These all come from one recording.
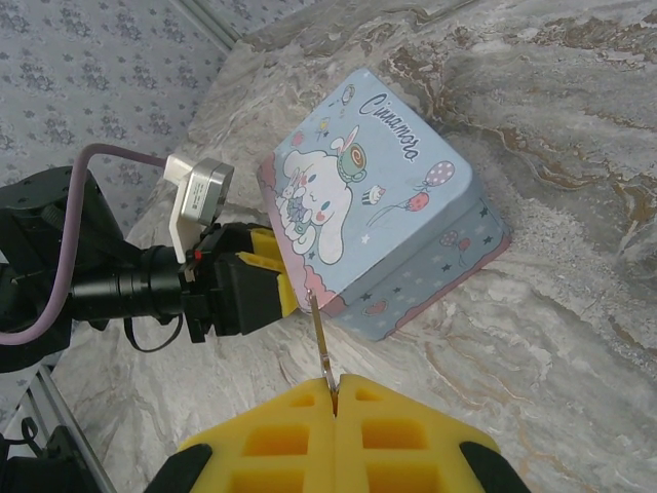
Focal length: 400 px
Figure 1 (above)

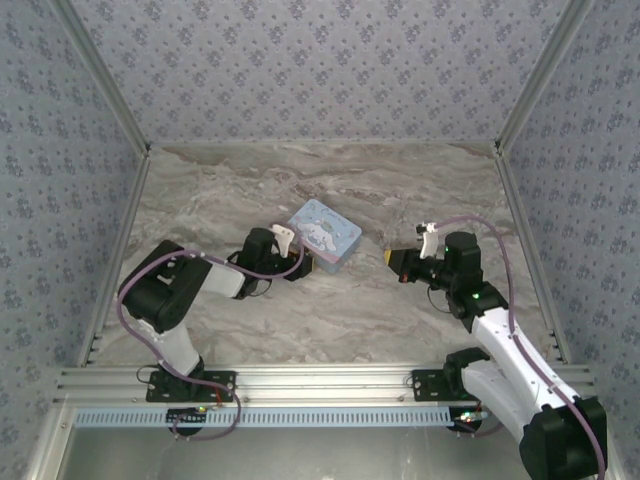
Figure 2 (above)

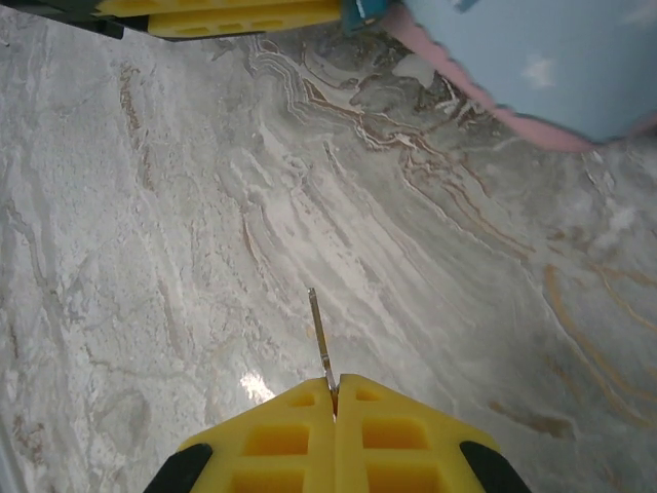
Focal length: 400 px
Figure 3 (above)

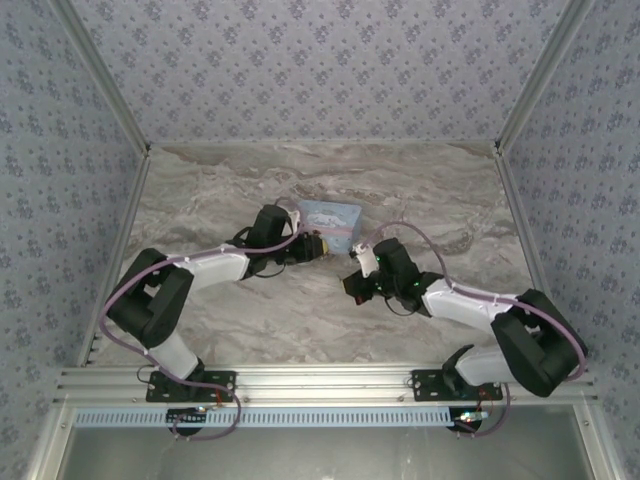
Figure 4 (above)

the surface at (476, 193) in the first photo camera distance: 21.4 cm
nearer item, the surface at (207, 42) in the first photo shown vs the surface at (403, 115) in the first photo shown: the surface at (403, 115) in the first photo shown
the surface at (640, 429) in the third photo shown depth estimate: 11.4 cm
